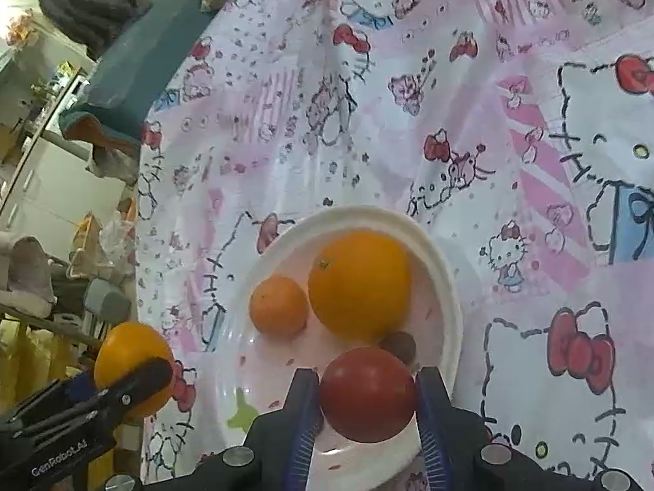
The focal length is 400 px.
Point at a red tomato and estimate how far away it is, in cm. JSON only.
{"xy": [367, 393], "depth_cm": 11.5}
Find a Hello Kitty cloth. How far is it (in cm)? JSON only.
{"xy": [644, 171], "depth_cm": 16.3}
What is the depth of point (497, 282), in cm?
20.3
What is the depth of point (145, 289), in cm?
46.8
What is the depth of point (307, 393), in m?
0.106
